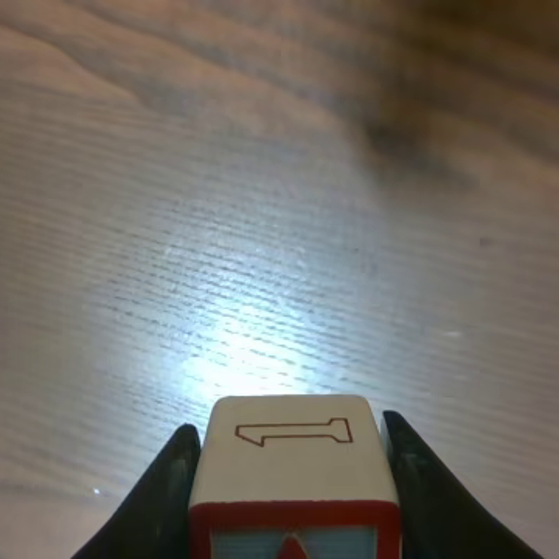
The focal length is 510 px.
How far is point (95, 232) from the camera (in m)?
0.194
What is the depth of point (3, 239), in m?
0.201
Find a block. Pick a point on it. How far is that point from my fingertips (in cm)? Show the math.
Where the fingertips would meet: pixel (274, 461), depth ≈ 9.5 cm
Block: pixel (292, 491), depth ≈ 7.2 cm
Forward = object depth − fingertip depth = 7.2 − 9.5 = -2.3 cm
Right of the fingertips ≈ 0.3 cm
Down from the fingertips ≈ -0.4 cm
Total distance = √(forward² + right² + down²) = √((-2.3)² + 0.3² + (-0.4)²) = 2.4 cm
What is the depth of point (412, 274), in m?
0.179
